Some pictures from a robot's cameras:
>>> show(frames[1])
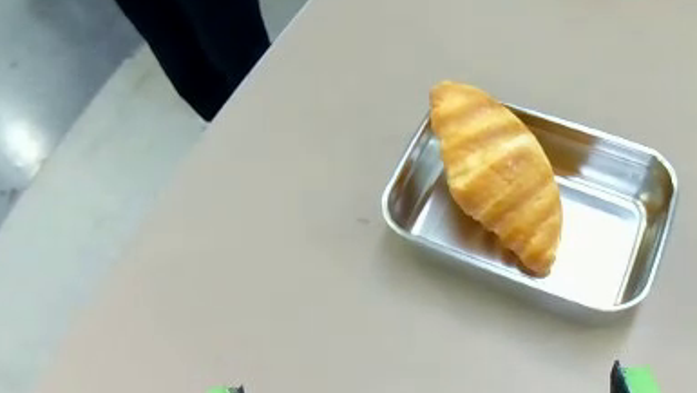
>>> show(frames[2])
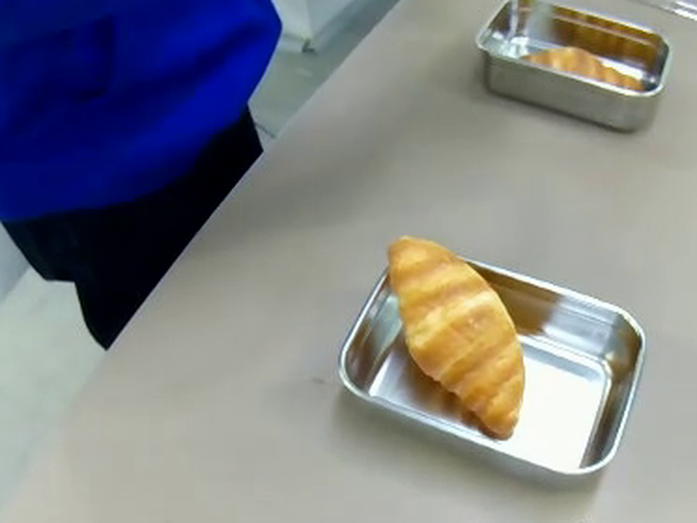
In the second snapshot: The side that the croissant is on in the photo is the right.
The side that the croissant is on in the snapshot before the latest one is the right.
